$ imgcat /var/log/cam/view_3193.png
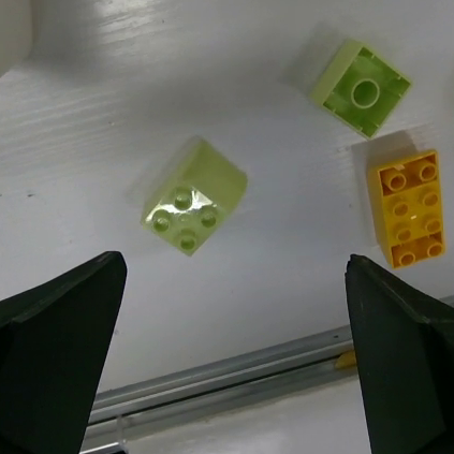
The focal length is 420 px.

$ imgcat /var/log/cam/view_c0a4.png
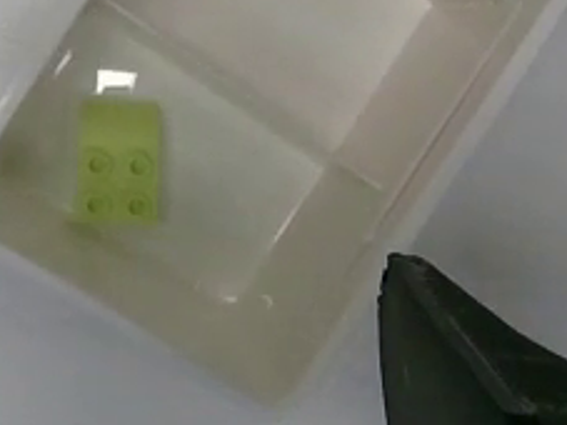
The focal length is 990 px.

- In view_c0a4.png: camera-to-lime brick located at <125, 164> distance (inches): 15.2
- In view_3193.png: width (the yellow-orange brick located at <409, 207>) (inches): 1.4
